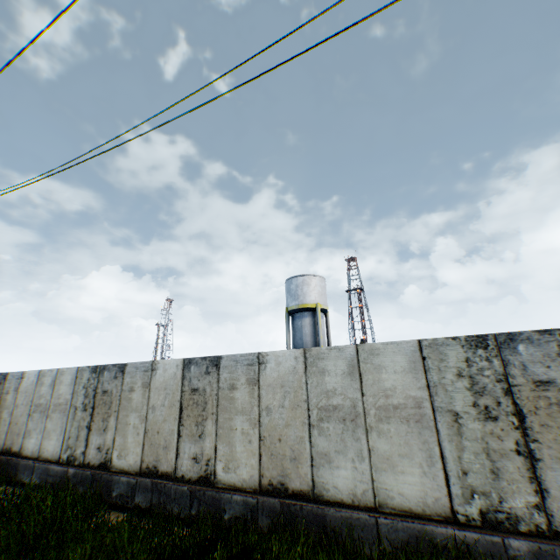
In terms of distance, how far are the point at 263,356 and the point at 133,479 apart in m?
4.95

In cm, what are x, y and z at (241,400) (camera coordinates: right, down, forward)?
(-95, 294, 684)

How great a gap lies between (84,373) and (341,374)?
9.02 m

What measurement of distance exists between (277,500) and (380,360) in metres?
3.59

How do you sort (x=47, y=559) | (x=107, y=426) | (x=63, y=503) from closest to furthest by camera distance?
1. (x=47, y=559)
2. (x=63, y=503)
3. (x=107, y=426)

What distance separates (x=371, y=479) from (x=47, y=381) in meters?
11.7

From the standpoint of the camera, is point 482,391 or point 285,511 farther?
point 285,511

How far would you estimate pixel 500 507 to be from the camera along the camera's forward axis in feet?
14.4

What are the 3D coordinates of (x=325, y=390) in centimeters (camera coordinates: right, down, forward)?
(97, 239, 604)

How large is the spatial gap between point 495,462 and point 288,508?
3.88 metres

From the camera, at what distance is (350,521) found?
5.13 m

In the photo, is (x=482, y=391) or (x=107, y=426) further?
(x=107, y=426)

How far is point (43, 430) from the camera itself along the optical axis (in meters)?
9.77

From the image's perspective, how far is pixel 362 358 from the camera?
19.4 feet

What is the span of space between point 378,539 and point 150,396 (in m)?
6.48

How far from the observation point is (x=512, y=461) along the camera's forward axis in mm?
4469

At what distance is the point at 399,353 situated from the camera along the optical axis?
562cm

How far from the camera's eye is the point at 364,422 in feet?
18.2

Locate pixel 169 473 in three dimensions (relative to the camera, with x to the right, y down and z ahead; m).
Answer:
(-2.81, 4.92, 7.11)

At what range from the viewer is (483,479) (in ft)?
14.9

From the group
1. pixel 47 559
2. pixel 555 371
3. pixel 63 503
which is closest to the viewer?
pixel 555 371

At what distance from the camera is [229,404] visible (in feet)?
22.8

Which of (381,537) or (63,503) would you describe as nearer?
(381,537)
